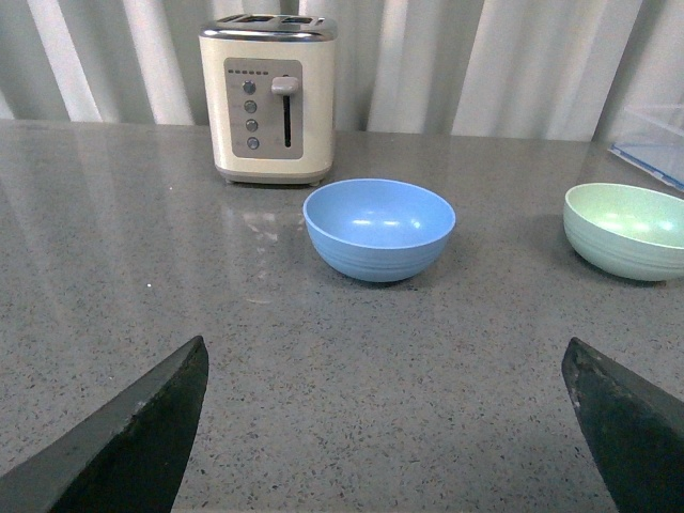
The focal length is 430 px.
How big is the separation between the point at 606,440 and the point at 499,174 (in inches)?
23.25

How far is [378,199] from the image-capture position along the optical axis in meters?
0.44

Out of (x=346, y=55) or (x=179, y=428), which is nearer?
(x=179, y=428)

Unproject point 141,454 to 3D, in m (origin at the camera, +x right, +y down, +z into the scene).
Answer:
(-0.034, 0.033, 0.073)

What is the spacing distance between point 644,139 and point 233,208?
2.205ft

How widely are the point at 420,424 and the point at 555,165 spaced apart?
1.857ft

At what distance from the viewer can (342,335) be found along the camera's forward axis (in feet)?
1.05

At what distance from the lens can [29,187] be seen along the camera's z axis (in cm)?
52.5

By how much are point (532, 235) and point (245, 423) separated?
1.193 feet

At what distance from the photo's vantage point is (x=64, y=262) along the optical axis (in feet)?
1.28

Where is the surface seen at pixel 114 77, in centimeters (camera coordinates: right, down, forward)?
(-40.1, -32.8, 74.8)

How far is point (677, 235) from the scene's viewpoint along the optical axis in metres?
0.42

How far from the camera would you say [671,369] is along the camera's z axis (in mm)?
304

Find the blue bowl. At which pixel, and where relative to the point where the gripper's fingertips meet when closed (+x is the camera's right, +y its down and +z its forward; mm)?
[379, 227], offset (31, -58, 340)

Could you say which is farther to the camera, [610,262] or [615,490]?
[610,262]

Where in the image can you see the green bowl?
[627, 229]

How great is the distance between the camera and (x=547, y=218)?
1.652 feet

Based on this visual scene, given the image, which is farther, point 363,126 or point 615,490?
point 363,126

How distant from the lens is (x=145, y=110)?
777 mm
